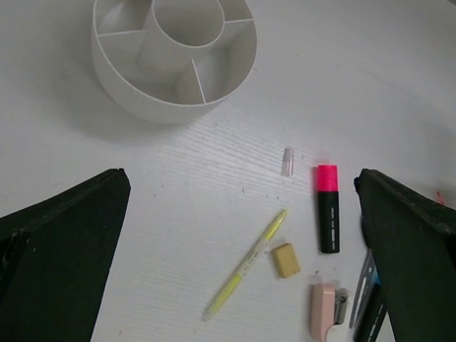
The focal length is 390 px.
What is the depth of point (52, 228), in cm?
9.5
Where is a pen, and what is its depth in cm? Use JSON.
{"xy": [223, 296], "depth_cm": 39.7}
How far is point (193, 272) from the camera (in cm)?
39.1
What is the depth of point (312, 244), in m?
0.454
